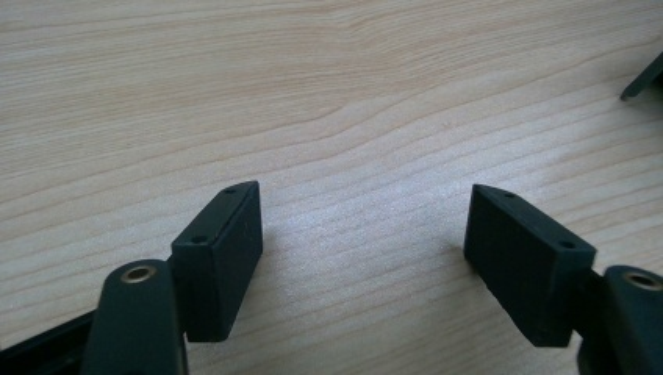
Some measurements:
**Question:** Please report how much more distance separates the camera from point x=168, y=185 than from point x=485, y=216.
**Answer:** 3.7 centimetres

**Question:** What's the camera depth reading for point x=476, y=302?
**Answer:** 10.3 centimetres

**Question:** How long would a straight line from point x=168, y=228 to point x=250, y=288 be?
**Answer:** 3.6 centimetres

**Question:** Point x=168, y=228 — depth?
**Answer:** 11.4 centimetres

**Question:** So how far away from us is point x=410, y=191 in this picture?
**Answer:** 12.1 centimetres

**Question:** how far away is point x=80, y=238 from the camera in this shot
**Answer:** 11.2 centimetres

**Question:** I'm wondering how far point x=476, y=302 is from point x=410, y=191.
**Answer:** 4.1 centimetres

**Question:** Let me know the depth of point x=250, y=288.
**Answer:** 10.5 centimetres

